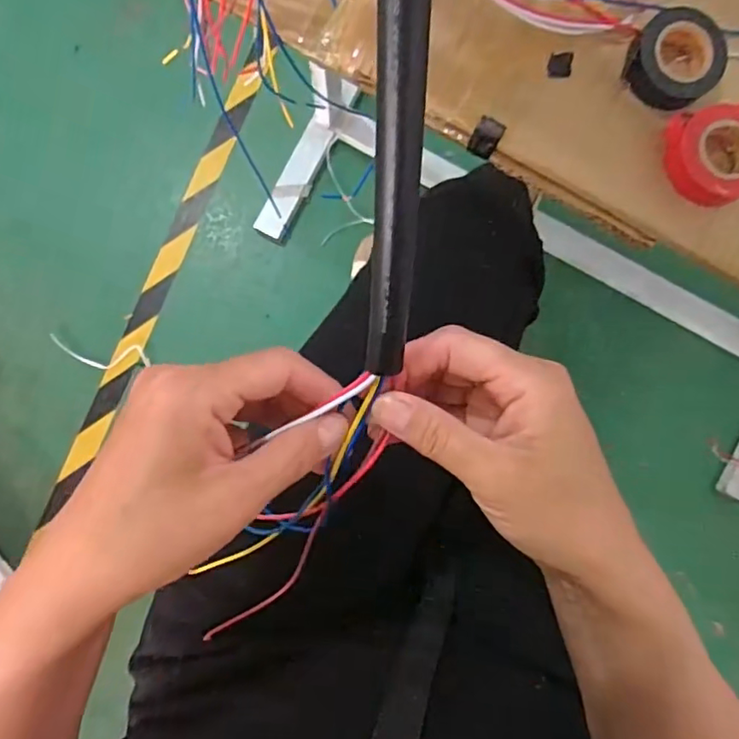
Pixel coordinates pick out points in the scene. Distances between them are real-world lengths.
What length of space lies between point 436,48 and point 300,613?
0.361 m

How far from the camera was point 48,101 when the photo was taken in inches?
38.05

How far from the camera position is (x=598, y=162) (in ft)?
1.204

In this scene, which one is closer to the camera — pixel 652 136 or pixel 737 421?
pixel 652 136

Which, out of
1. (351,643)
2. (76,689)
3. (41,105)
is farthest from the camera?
(41,105)

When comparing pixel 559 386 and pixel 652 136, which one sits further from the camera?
pixel 652 136

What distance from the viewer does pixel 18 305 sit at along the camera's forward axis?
977 millimetres

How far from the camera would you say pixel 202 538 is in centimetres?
21.1

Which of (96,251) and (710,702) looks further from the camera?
(96,251)

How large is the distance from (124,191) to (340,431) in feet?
3.024

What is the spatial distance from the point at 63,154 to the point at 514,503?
1038 mm

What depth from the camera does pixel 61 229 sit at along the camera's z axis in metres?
0.985

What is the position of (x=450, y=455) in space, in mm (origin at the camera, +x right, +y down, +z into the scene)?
(32, 34, 230)

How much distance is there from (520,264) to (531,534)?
1.000 ft

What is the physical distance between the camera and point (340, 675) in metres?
0.336

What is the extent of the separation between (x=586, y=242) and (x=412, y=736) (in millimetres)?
825

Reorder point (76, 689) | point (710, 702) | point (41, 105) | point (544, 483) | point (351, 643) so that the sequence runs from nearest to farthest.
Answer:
point (544, 483) → point (76, 689) → point (710, 702) → point (351, 643) → point (41, 105)

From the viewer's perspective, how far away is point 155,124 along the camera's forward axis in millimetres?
991

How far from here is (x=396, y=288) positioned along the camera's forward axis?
204 millimetres

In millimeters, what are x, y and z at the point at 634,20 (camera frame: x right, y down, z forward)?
(168, -221, 364)

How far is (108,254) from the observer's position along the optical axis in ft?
3.244

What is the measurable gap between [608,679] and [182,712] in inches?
9.79

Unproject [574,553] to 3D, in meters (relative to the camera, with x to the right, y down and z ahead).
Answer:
(0.081, 0.073, 0.230)
